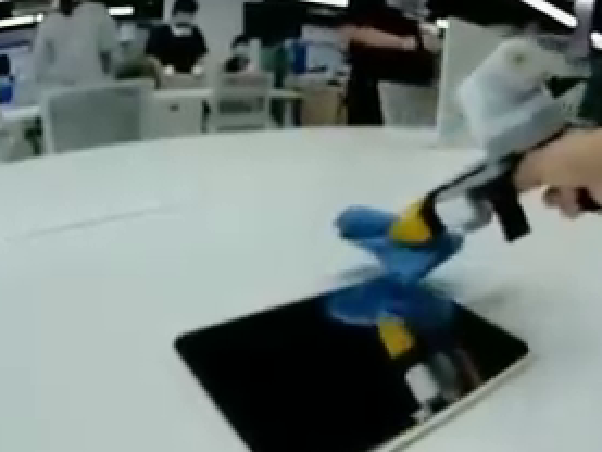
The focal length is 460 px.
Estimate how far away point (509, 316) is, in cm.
38.6
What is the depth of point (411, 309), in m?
0.38
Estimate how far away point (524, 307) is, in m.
0.40
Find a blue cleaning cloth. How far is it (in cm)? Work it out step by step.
Pixel: (364, 224)
Opposite edges: (338, 228), (443, 262)
Size in pixels = sqrt((443 - 338)**2 + (262 - 228)**2) = 110 px
Real size ~ 9.8 cm
Depth = focal length * real size / size in pixels = 460 * 9.8 / 110 = 41.0 cm
